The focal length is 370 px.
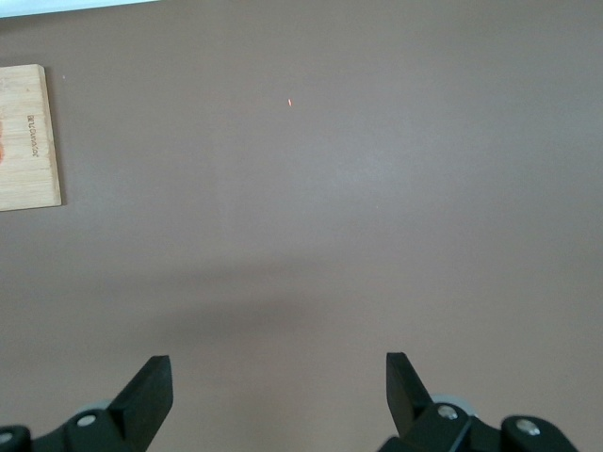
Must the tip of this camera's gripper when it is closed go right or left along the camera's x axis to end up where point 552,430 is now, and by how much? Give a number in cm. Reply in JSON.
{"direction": "right", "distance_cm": 7.5}

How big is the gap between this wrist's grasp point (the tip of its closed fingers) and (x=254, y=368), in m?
0.526

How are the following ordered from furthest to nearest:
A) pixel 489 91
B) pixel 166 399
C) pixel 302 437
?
pixel 302 437, pixel 489 91, pixel 166 399

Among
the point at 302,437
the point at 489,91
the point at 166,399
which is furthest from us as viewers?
the point at 302,437

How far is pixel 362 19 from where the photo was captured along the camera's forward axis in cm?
60.8

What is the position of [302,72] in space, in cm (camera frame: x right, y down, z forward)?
(-0.2, -26.4, 61.6)

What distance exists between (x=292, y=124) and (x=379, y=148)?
0.502 feet

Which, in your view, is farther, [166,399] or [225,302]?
[225,302]

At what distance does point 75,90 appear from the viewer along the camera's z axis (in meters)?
0.630

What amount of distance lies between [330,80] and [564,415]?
713mm

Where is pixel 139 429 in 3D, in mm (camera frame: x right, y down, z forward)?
(-54, 67, 120)

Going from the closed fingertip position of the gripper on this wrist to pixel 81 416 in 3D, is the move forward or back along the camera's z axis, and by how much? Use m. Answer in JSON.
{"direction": "back", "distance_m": 0.055}

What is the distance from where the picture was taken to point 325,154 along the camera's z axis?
62.3 cm

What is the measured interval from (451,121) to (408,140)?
0.079 meters

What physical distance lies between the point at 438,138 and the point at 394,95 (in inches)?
4.13

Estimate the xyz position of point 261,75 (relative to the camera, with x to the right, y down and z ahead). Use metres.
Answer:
(-0.072, -0.259, 0.619)

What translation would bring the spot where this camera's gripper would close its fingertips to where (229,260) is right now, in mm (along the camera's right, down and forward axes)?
(-120, -2, 475)

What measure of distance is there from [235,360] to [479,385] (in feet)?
1.423

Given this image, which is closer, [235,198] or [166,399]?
[166,399]

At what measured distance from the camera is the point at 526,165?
61.3cm

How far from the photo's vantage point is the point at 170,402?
6.28 inches

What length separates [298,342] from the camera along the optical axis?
0.643m

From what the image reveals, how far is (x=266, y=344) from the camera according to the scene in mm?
645

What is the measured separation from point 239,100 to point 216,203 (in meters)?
0.182

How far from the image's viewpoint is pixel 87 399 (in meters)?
0.662

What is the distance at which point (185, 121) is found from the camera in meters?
0.627
